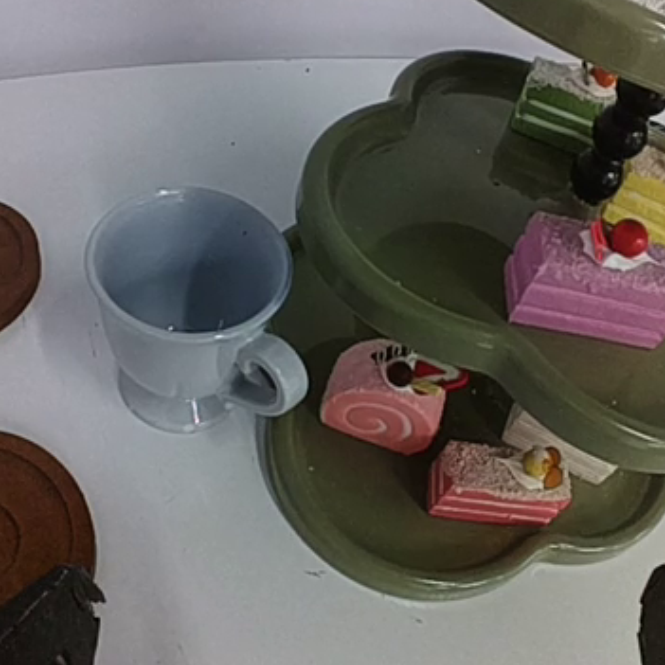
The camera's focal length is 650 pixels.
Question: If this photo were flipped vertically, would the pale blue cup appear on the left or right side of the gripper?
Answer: left

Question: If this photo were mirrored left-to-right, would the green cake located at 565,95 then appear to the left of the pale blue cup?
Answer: yes

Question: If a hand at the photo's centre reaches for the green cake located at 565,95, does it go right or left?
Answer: right

